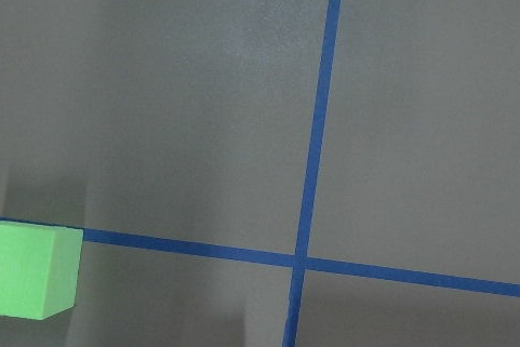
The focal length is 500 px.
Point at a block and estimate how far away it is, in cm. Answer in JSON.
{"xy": [17, 269], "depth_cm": 33.5}
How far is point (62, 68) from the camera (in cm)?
40.4
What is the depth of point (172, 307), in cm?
39.8
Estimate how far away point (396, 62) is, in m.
0.417
